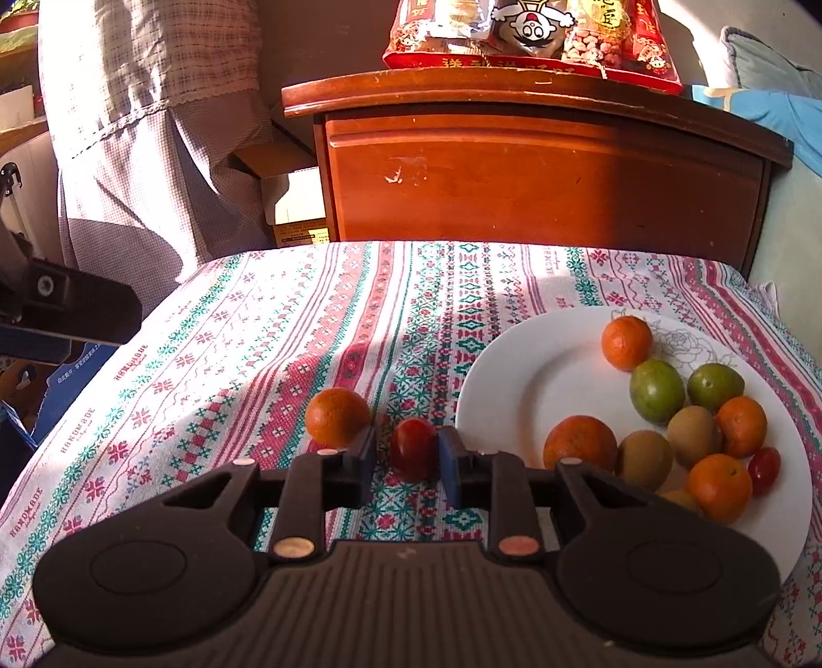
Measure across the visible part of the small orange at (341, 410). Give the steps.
Physical span ≈ 2.7 cm
Endpoints: (313, 440), (358, 394)
Apparent span = √((358 − 313)² + (440 − 394)²) = 64 px
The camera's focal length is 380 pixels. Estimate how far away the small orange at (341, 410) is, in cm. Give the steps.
Depth = focal length × physical span / apparent span = 380 × 2.7 / 64 = 16.0 cm
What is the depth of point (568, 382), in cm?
19.4
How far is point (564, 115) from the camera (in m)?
0.252
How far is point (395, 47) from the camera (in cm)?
40.5
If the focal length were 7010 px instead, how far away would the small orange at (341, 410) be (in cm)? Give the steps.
Depth = focal length × physical span / apparent span = 7010 × 2.7 / 64 = 295.7 cm
